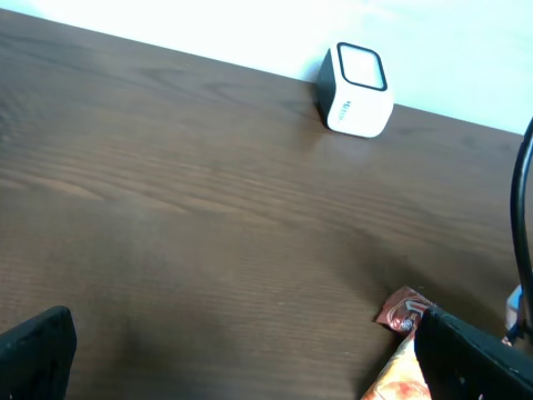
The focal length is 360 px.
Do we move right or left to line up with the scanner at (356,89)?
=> right
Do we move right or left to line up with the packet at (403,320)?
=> right
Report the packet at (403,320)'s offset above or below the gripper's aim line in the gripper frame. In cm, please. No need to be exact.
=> down: 14 cm
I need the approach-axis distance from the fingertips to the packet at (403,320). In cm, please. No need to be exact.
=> 14 cm
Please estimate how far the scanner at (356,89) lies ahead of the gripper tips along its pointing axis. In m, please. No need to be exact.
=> 0.42 m
